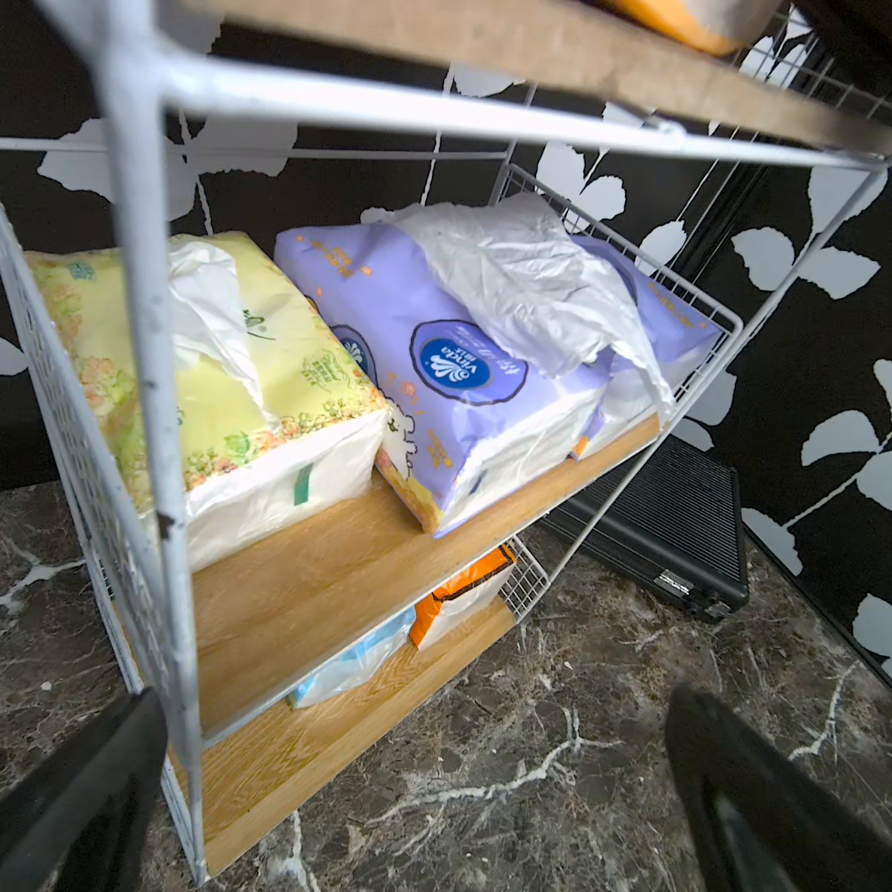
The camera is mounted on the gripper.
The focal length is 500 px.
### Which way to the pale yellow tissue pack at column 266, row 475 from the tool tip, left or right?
The pale yellow tissue pack at column 266, row 475 is positioned to the gripper's left.

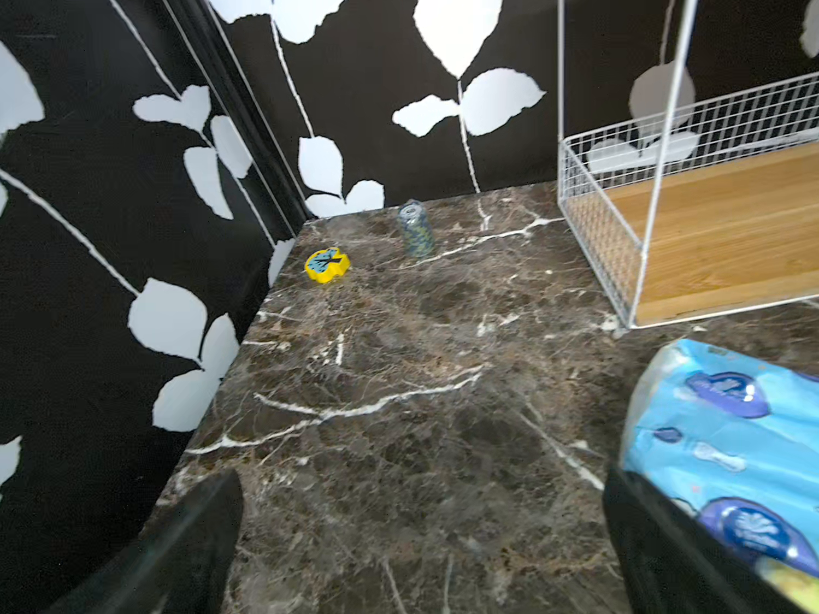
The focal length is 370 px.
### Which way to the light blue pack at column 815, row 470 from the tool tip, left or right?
The light blue pack at column 815, row 470 is positioned to the gripper's right.

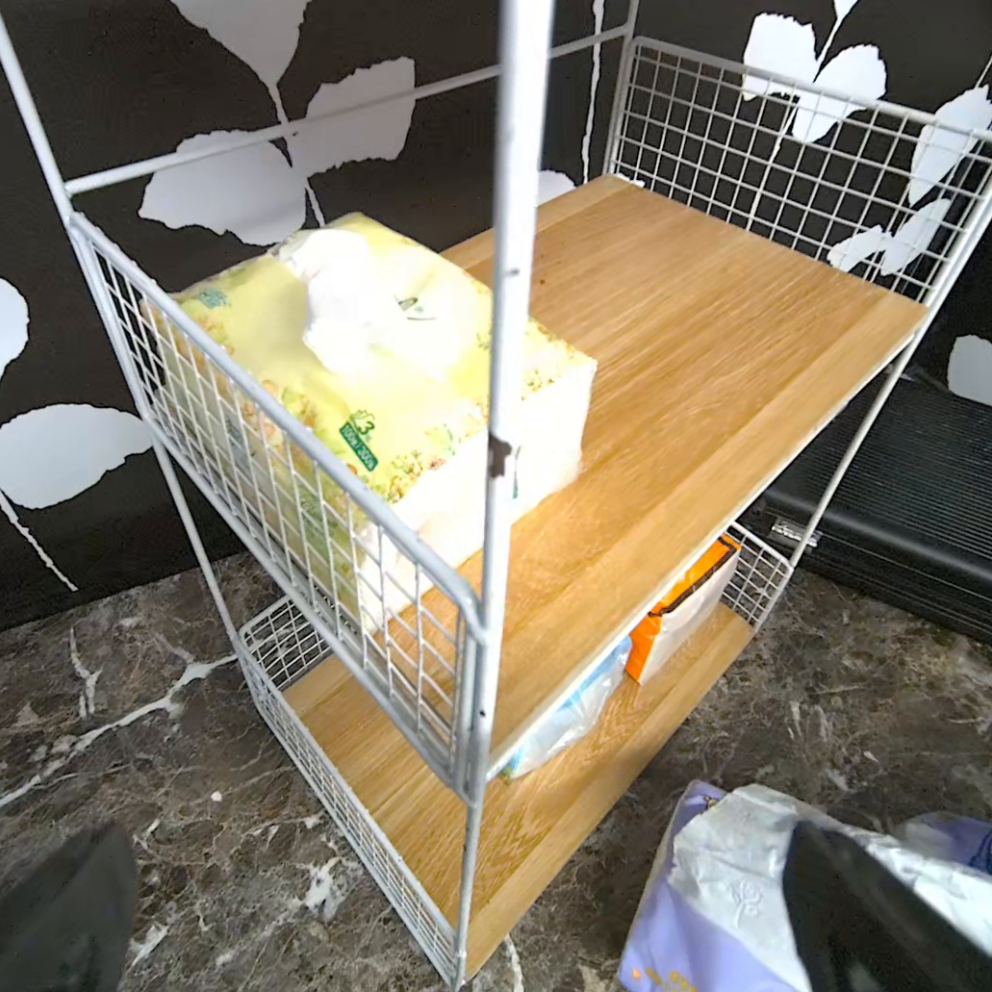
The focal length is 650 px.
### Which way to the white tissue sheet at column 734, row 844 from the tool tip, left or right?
The white tissue sheet at column 734, row 844 is positioned to the gripper's right.

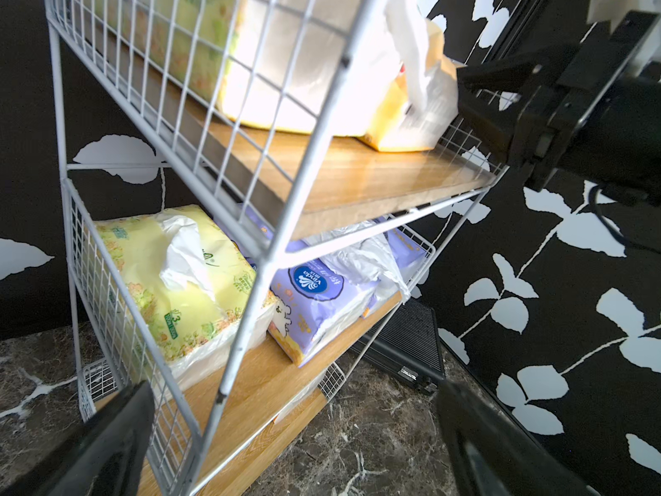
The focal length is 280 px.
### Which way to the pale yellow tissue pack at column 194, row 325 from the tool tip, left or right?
The pale yellow tissue pack at column 194, row 325 is positioned to the gripper's left.

